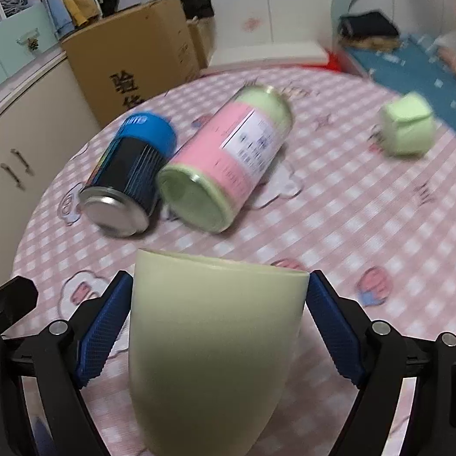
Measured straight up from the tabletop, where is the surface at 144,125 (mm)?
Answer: 61 mm
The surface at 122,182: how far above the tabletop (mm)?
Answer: 57 mm
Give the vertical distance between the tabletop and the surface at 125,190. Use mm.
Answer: 54 mm
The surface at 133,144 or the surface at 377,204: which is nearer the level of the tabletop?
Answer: the surface at 377,204
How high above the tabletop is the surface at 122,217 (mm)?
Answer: 35 mm
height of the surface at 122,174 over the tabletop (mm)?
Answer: 59 mm
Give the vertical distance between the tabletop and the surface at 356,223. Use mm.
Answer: 0 mm
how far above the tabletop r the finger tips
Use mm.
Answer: 62 mm
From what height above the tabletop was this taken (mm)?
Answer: 182 mm
